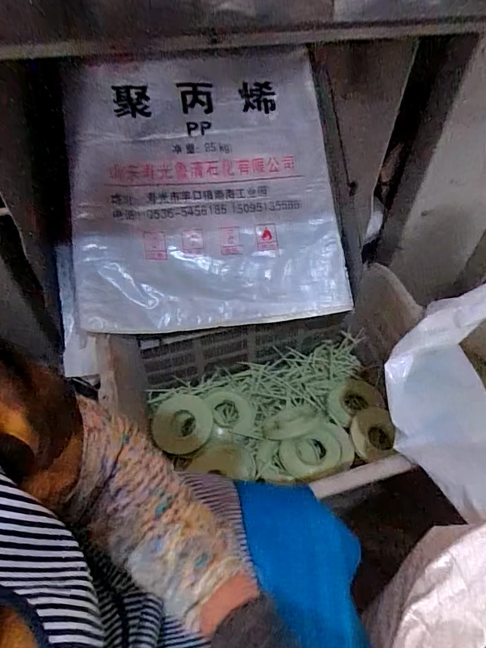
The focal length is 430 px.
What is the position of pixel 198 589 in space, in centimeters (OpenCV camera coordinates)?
(-3.3, 20.0, 32.4)

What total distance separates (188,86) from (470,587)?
40.22 inches

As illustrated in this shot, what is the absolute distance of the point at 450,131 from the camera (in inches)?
28.90

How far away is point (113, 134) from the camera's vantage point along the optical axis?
2.984 feet

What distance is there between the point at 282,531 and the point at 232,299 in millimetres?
519

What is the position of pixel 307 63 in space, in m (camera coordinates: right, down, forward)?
(0.139, -0.563, 0.931)

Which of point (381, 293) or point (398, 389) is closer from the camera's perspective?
point (398, 389)

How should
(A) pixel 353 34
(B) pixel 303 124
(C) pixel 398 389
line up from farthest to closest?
1. (B) pixel 303 124
2. (C) pixel 398 389
3. (A) pixel 353 34

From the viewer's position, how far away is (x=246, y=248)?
3.097ft

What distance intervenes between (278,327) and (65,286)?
46.6 centimetres

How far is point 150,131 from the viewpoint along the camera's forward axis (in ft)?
3.059

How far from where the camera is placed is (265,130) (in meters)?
0.962

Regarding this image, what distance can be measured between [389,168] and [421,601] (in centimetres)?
75.5

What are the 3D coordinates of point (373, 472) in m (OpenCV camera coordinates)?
(0.205, 0.234, 0.674)

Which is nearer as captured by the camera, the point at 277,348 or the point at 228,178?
the point at 228,178

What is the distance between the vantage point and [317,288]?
950 millimetres

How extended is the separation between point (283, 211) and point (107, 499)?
2.488ft

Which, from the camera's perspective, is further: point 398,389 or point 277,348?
point 277,348

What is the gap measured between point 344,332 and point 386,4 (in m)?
0.693

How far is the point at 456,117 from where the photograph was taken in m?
0.719

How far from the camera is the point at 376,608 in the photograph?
528mm

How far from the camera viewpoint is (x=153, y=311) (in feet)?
2.894

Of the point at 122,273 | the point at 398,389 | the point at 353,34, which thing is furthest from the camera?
the point at 122,273
